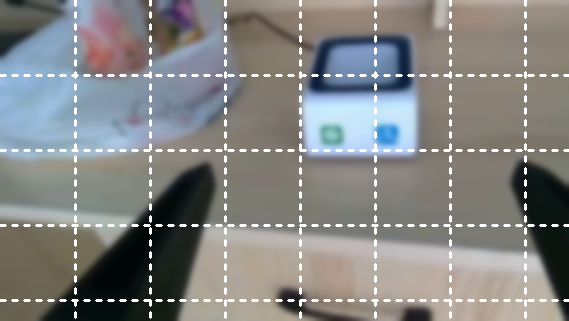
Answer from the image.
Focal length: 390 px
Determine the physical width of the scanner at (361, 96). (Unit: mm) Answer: Looks like 96 mm.
